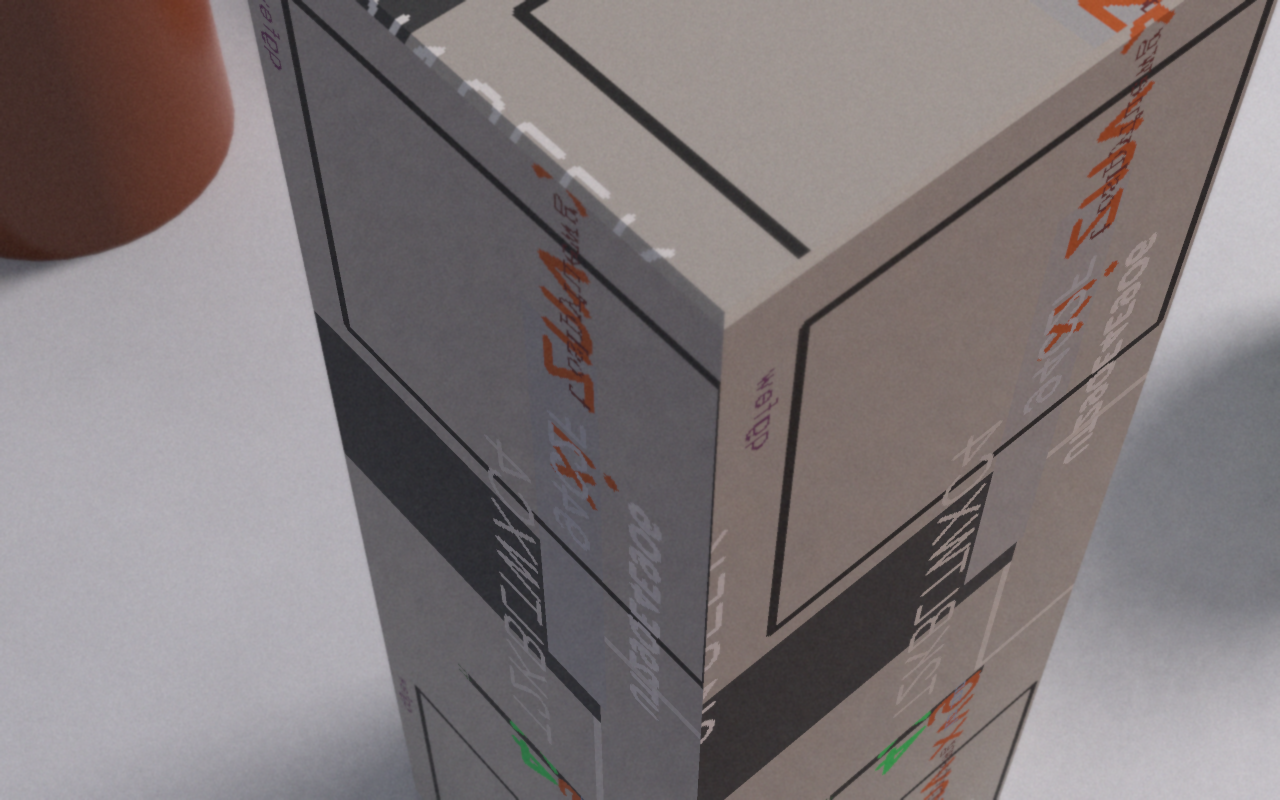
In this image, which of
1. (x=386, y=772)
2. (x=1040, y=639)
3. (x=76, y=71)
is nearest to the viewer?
(x=1040, y=639)

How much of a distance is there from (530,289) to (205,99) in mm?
250

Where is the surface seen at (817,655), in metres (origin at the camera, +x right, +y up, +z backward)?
(0.020, -0.028, -0.228)

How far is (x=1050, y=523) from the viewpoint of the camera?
0.258 metres

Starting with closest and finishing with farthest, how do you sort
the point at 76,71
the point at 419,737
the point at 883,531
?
1. the point at 883,531
2. the point at 419,737
3. the point at 76,71

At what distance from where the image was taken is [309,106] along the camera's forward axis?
20.4 cm

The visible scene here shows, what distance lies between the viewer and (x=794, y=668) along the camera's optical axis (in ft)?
0.740

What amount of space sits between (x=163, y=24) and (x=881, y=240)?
255 mm

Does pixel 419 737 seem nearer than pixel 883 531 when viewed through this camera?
No

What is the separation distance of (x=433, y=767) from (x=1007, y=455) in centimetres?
13.7

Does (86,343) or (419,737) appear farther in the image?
(86,343)

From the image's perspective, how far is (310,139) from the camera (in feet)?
0.686

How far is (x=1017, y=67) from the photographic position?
0.174 m

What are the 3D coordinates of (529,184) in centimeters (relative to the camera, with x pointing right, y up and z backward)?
(-0.9, 1.8, -17.3)

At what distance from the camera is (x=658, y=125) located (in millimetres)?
170

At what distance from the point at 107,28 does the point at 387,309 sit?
18.3 cm

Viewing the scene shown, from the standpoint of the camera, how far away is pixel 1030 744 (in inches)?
14.11

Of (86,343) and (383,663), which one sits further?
(86,343)

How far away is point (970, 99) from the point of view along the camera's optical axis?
0.172 m

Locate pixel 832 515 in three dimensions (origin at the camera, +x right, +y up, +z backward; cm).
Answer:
(1.9, -1.1, -20.3)

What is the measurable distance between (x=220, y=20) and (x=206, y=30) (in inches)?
1.88

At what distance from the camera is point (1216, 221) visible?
16.76 inches
